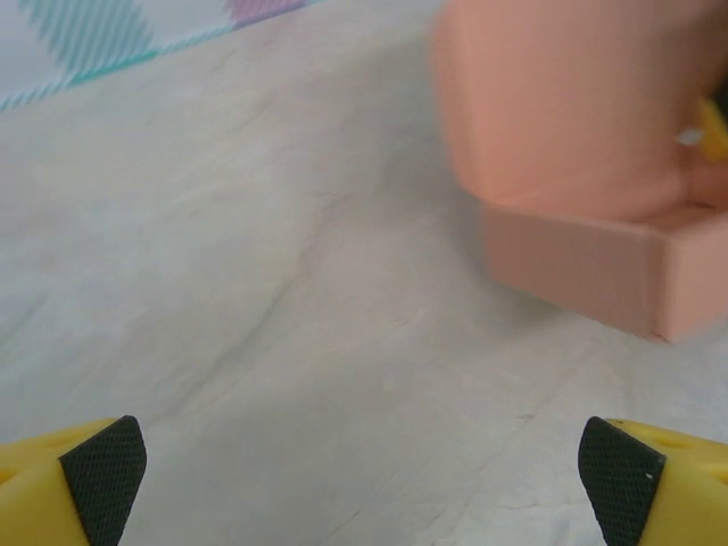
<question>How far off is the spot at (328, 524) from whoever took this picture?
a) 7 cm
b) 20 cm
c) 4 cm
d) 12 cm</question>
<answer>b</answer>
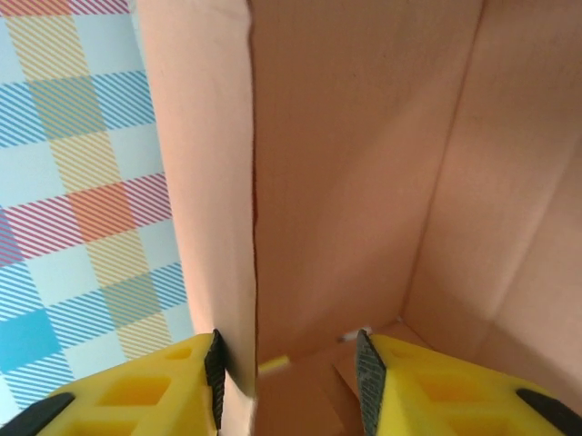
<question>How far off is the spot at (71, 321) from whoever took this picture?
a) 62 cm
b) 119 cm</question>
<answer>a</answer>
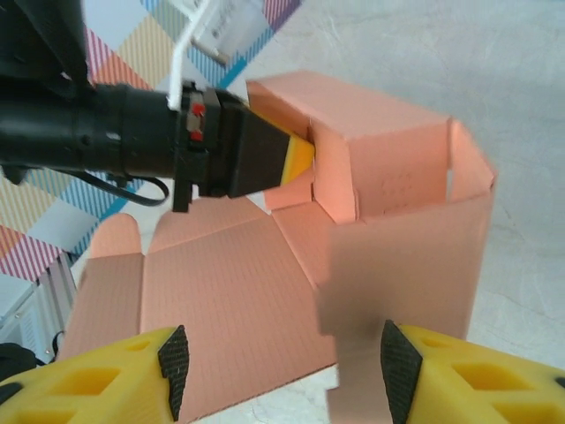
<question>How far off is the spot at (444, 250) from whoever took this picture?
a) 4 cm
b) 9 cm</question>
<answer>b</answer>
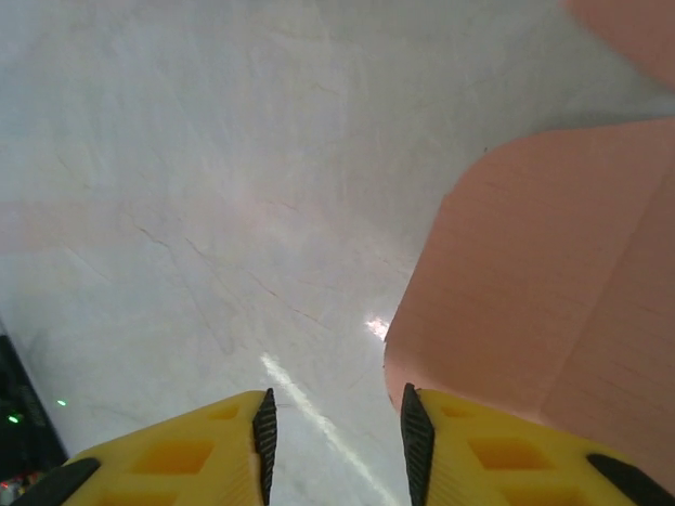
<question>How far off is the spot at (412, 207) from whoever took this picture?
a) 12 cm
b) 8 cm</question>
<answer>a</answer>
